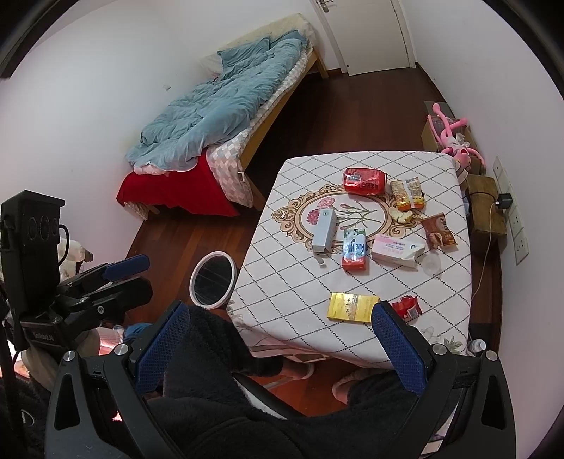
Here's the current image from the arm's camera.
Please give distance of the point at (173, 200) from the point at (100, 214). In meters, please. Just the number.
0.94
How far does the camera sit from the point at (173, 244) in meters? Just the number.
1.57
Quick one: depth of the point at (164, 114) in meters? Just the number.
1.68
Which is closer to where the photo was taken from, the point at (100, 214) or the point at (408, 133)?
point at (408, 133)
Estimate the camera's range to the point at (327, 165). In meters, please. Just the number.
0.65
